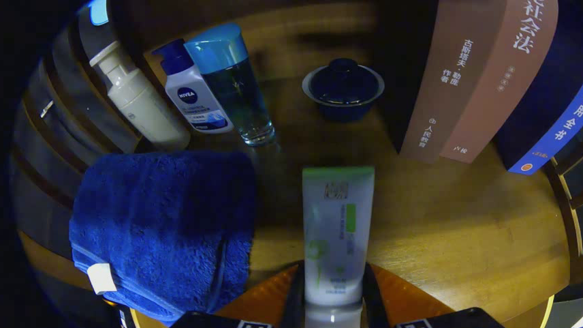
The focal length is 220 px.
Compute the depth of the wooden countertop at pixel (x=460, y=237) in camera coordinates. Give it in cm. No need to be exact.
around 13 centimeters
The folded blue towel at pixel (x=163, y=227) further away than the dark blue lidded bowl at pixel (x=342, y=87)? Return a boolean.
false
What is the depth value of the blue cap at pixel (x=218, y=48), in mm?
around 130 millimeters
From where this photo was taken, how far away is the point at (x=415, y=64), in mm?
around 112 millimeters
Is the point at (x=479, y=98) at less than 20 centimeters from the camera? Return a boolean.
true
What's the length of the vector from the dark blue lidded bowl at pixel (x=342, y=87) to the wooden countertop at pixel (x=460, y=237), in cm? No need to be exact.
around 18 centimeters
